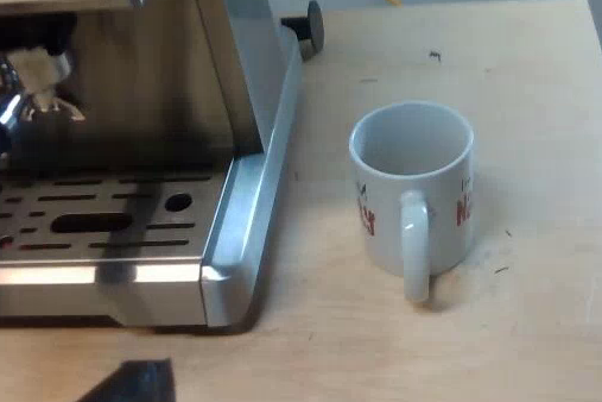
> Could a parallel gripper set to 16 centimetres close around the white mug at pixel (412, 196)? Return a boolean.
True
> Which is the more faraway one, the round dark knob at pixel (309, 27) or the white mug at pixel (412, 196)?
round dark knob
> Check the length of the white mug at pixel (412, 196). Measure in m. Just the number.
0.134
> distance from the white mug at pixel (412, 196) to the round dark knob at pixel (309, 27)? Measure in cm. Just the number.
31.8
